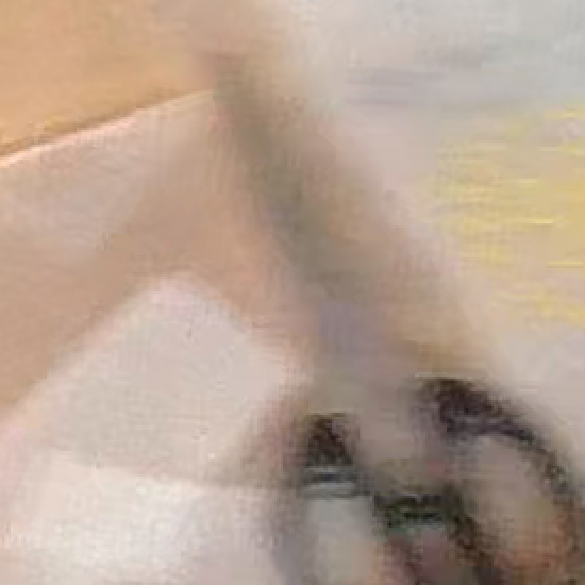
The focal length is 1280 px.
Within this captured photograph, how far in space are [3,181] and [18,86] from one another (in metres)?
0.033

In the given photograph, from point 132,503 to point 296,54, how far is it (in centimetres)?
14.2

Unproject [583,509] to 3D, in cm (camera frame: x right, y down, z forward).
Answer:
(6.8, 5.1, 30.7)

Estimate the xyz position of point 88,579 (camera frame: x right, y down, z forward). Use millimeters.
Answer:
(-48, 67, 296)

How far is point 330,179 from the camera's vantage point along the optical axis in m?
0.356

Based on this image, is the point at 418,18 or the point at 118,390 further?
the point at 418,18

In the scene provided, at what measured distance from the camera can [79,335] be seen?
32.9 centimetres

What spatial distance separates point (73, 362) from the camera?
0.325 meters

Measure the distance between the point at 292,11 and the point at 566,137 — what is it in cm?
8.7

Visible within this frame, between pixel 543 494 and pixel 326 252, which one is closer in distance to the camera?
pixel 543 494

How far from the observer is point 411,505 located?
30.8 centimetres

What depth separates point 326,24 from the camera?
37.8cm

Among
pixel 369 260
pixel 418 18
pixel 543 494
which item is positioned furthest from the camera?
pixel 418 18

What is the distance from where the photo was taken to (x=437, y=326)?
13.17 inches

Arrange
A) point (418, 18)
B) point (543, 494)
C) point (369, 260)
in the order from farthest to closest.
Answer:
point (418, 18)
point (369, 260)
point (543, 494)

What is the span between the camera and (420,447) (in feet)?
1.034

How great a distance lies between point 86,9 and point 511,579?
0.201 metres

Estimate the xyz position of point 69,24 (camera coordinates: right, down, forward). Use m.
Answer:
(-0.066, -0.079, 0.372)

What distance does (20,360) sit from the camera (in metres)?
0.324

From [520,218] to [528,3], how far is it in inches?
3.04

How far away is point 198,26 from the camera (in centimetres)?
37.3

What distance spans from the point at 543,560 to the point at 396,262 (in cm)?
8.7
